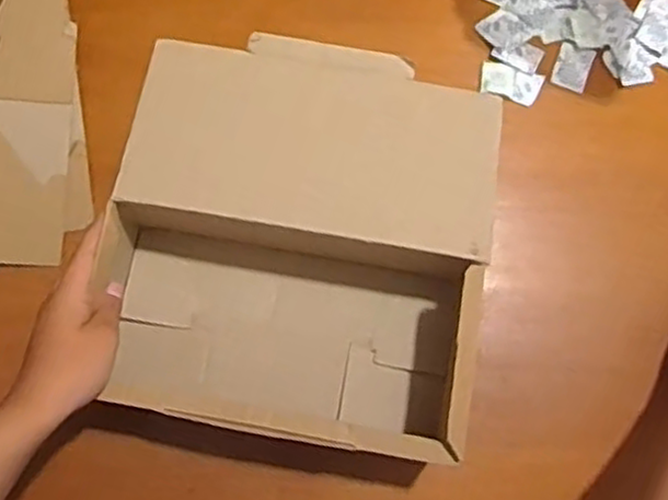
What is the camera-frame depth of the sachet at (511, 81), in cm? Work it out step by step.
Edges: (480, 75), (539, 92)
Real size across the view ≈ 5.3 cm
Size in pixels = √((539 - 480)² + (92 - 75)²) = 61 px
Focal length ≈ 750 px
Depth = focal length · real size / size in pixels = 750 · 5.3 / 61 = 65.2 cm
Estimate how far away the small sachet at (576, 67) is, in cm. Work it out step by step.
Edges: (579, 47), (564, 88)
Real size across the view ≈ 3.8 cm
Size in pixels = √((579 - 564)² + (88 - 47)²) = 44 px
Depth = focal length · real size / size in pixels = 750 · 3.8 / 44 = 64.8 cm
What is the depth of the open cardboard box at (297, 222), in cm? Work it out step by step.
Edges: (332, 45), (267, 436)
Real size across the view ≈ 29.9 cm
Size in pixels = √((332 - 267)² + (436 - 45)²) = 396 px
Depth = focal length · real size / size in pixels = 750 · 29.9 / 396 = 56.6 cm
